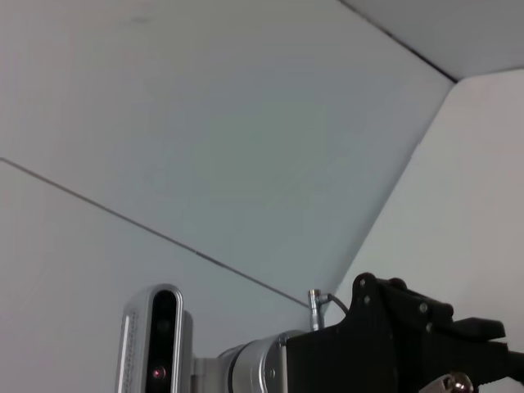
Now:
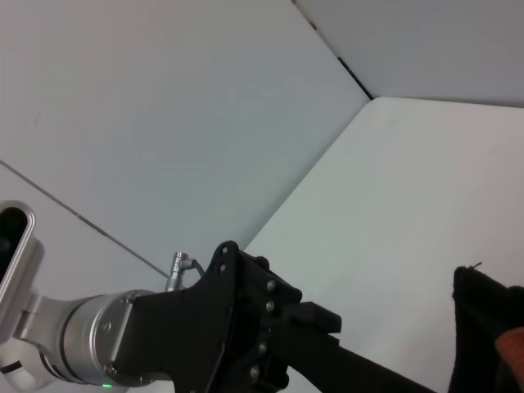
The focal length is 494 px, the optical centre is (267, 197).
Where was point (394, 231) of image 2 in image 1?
[504, 212]
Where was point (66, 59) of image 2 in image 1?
[161, 117]
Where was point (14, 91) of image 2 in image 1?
[124, 155]
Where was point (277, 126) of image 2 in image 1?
[362, 132]
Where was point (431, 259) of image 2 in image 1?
out of view
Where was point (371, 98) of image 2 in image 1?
[455, 81]
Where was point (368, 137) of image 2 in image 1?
[459, 121]
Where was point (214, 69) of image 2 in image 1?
[290, 93]
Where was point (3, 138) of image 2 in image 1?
[123, 197]
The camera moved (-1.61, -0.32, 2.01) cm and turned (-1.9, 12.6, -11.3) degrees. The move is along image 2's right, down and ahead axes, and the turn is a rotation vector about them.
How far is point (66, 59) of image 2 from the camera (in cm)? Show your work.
Match in image 1: (161, 117)
Lens distortion: small
With the camera's turn undone = (161, 117) rotated by (1.9, -12.6, 11.3) degrees = (61, 62)
Parallax in x = 61 - 66 = -5 px, too small to triangulate
Depth ~ 58.4 cm
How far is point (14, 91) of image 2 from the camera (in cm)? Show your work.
Match in image 1: (124, 155)
Lens distortion: small
With the camera's turn undone = (124, 155) rotated by (1.9, -12.6, 11.3) degrees = (10, 92)
Parallax in x = 10 - 14 = -4 px, too small to triangulate
Depth ~ 57.0 cm
